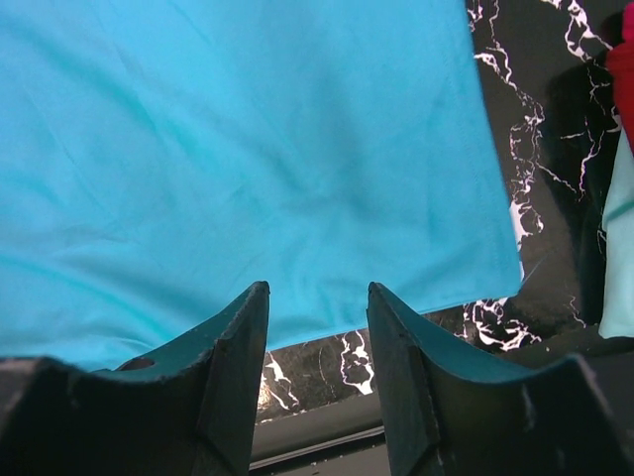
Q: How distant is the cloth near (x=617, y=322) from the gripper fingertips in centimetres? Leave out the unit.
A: 24.0
